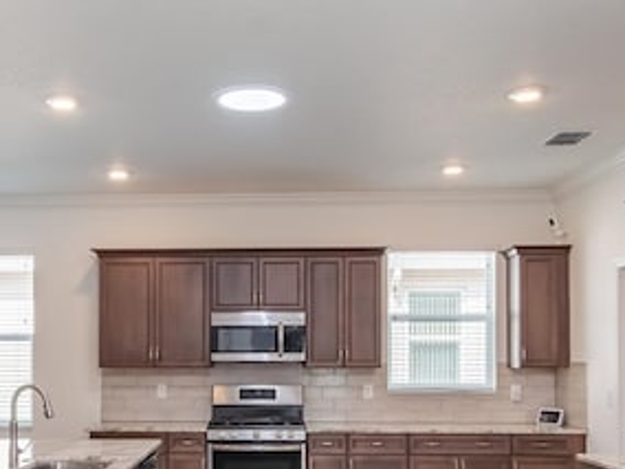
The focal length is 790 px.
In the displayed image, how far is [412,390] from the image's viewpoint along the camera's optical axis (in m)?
6.62

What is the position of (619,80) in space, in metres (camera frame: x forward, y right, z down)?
(4.11, 1.44, -0.71)

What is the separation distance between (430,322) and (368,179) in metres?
1.41

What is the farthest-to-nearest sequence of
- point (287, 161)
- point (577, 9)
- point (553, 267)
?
1. point (553, 267)
2. point (287, 161)
3. point (577, 9)

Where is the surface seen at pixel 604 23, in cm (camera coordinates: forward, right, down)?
(339, 112, -81)

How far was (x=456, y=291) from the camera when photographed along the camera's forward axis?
6867 mm

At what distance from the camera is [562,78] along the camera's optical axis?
4041mm

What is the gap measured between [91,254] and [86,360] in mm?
898

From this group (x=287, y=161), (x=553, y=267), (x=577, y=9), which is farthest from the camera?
(x=553, y=267)

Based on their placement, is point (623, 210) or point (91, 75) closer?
point (91, 75)

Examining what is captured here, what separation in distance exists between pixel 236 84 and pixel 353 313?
2.89 meters

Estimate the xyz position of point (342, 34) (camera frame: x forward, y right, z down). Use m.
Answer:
(3.35, 0.10, -0.80)

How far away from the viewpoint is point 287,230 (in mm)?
6747

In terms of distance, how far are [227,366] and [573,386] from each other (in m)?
2.73

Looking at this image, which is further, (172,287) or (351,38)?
(172,287)

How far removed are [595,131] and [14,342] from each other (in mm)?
4673

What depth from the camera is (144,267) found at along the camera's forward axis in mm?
6260

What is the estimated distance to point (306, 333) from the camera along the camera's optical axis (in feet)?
20.6

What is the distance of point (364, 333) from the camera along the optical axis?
20.8ft

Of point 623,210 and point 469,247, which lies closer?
point 623,210

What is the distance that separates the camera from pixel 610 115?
472 centimetres

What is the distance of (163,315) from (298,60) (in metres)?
3.16

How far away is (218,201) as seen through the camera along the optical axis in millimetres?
6709
